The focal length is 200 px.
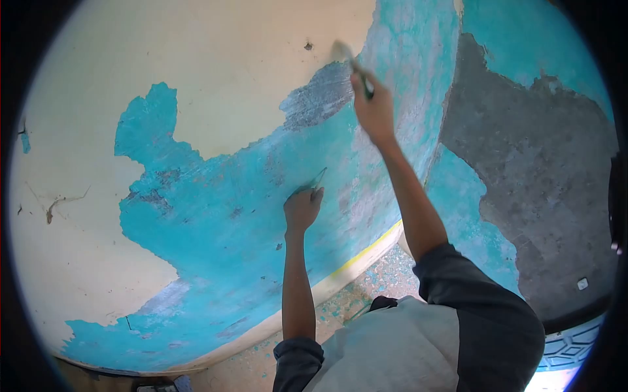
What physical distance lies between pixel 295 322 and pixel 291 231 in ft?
0.707

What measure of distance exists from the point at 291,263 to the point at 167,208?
292 mm

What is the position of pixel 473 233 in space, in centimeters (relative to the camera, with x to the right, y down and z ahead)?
(106.6, 21.0, 106.4)

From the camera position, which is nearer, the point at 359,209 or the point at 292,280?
the point at 292,280

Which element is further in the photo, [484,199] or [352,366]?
[484,199]

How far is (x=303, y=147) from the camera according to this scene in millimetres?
439

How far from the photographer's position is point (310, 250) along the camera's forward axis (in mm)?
818

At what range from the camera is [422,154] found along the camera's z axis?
0.918 metres

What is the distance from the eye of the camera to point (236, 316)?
2.834 ft

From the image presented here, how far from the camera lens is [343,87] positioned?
383 millimetres

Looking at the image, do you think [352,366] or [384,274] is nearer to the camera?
[352,366]

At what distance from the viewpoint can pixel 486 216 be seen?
2.875 ft

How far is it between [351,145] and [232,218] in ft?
1.201

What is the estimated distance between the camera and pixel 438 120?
0.789 meters

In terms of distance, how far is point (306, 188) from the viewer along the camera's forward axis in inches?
21.37

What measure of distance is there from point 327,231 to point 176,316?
72.0 centimetres

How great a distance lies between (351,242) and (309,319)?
2.414 feet

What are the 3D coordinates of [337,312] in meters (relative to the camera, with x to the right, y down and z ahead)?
(0.202, 1.129, 1.844)

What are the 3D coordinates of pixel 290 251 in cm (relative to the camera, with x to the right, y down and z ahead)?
(-6.3, 11.3, 45.4)

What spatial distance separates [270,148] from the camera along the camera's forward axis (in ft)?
1.270

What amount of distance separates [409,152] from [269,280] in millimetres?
813

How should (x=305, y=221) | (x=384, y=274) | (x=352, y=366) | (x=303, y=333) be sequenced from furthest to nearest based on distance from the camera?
(x=384, y=274), (x=305, y=221), (x=303, y=333), (x=352, y=366)

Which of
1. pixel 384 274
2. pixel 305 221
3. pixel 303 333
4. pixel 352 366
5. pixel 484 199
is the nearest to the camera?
pixel 352 366
